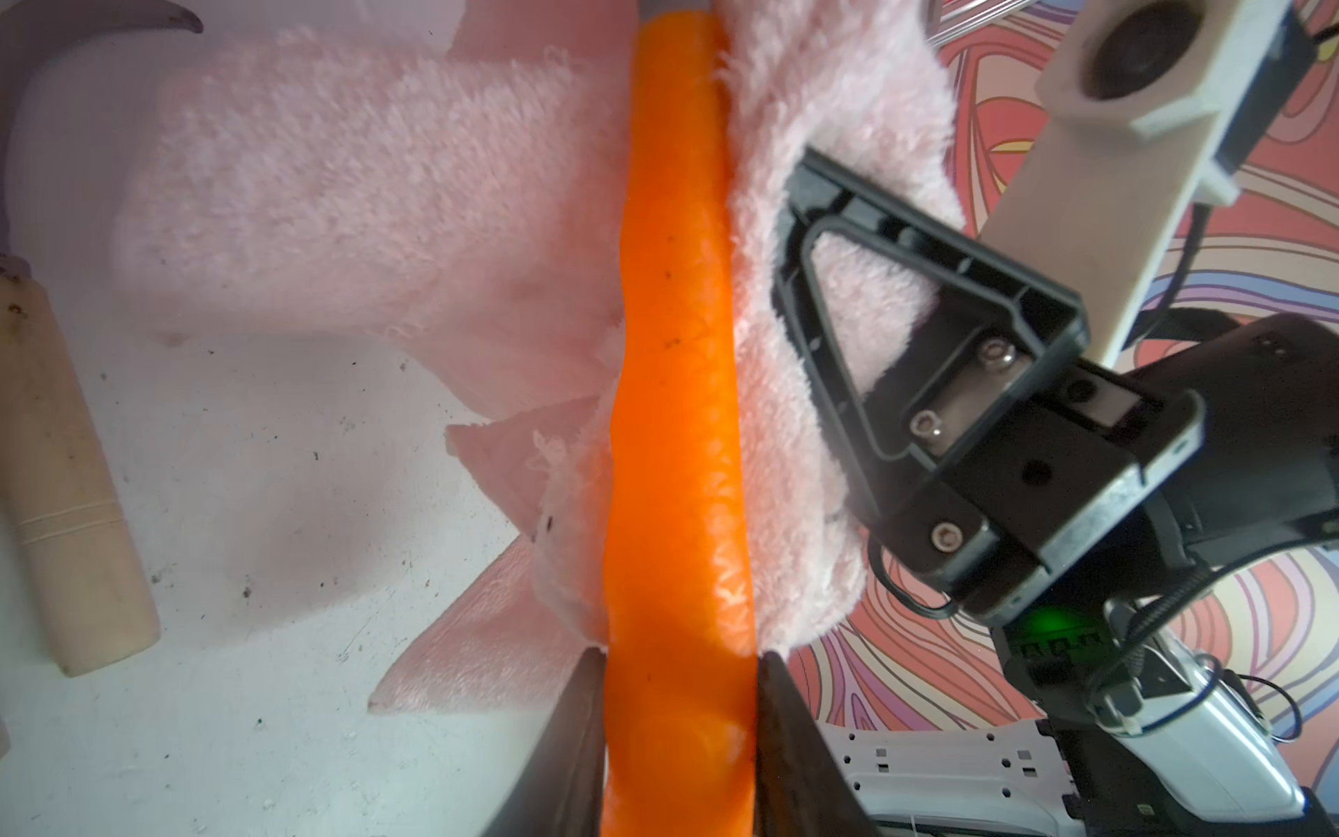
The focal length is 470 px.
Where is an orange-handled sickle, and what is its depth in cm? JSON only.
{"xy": [681, 678], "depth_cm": 7.7}
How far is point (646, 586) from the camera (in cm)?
8.0
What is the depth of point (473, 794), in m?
0.286
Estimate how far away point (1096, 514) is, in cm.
10.1
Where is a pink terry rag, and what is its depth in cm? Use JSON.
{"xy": [388, 193], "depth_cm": 8.2}
